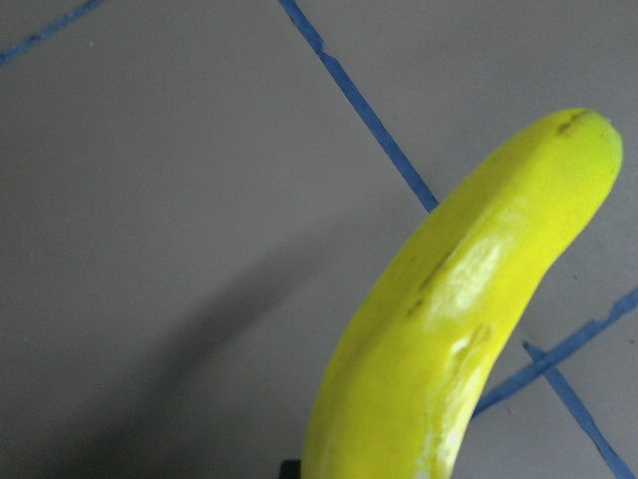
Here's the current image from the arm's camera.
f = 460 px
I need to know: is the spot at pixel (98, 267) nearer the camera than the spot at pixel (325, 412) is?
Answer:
No
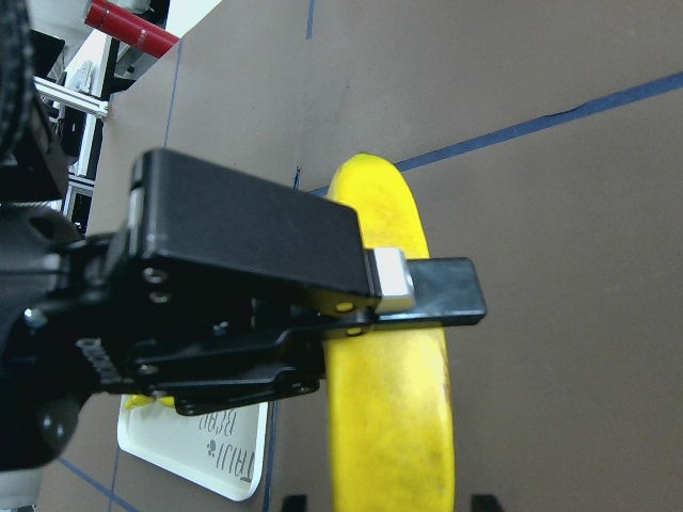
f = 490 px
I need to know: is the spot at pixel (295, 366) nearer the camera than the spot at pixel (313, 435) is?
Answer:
Yes
